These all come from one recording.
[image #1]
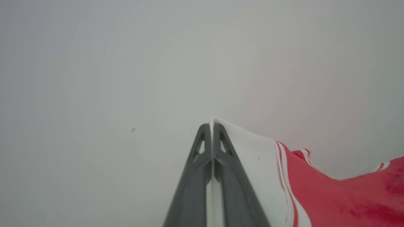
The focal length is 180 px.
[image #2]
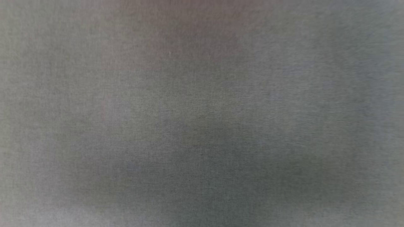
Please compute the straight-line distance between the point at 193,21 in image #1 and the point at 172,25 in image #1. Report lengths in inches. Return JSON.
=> {"estimate_in": 1.4}
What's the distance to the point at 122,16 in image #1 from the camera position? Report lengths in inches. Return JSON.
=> {"estimate_in": 11.0}
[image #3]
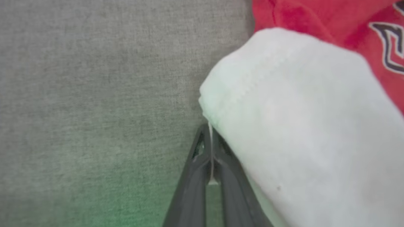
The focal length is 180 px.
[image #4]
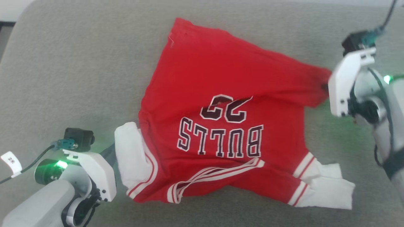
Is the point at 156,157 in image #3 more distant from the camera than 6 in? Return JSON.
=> {"estimate": false}
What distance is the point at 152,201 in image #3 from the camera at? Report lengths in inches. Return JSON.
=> {"estimate_in": 3.7}
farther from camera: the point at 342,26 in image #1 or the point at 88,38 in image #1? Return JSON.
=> {"estimate": "point at 342,26 in image #1"}
